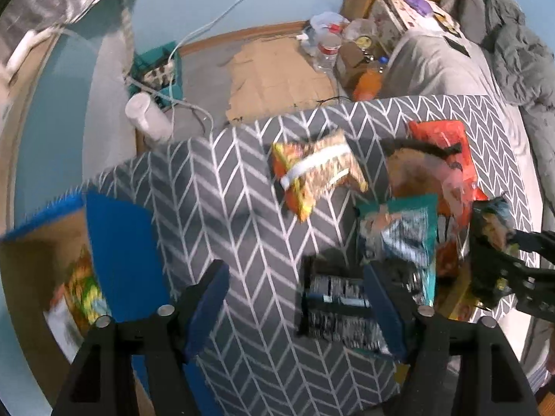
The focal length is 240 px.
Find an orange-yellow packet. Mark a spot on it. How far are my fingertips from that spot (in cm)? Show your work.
Where the fingertips would meet: pixel (294, 262), depth ≈ 13.1 cm
Orange-yellow packet: pixel (319, 173), depth ≈ 19.8 cm
Ahead = object depth - fingertip depth = 19.8 - 13.1 = 6.7 cm
Right of the fingertips ≈ 2.2 cm
Down from the fingertips ≈ -5.8 cm
Total distance = sqrt(ahead^2 + right^2 + down^2) = sqrt(6.7^2 + 2.2^2 + (-5.8)^2) = 9.1 cm
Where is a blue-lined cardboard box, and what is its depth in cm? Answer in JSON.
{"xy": [120, 250], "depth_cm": 14.9}
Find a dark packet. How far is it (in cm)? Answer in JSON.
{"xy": [335, 307], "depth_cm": 19.2}
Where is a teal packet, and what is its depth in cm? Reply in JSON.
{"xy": [404, 235], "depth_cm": 18.3}
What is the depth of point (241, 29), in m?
1.002
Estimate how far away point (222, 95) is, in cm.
100.2
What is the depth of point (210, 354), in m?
0.206
